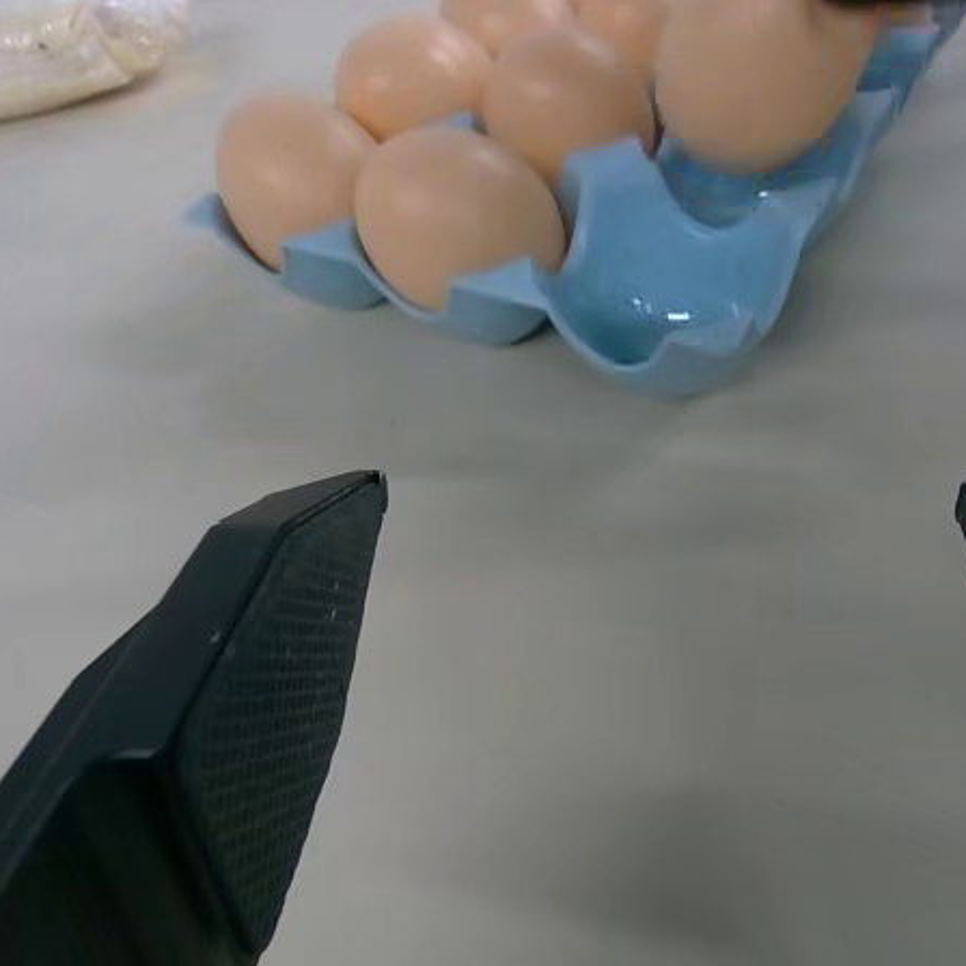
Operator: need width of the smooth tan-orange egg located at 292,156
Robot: I'd estimate 3.3cm.
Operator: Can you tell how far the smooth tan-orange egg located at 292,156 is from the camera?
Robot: Approximately 17.9cm.
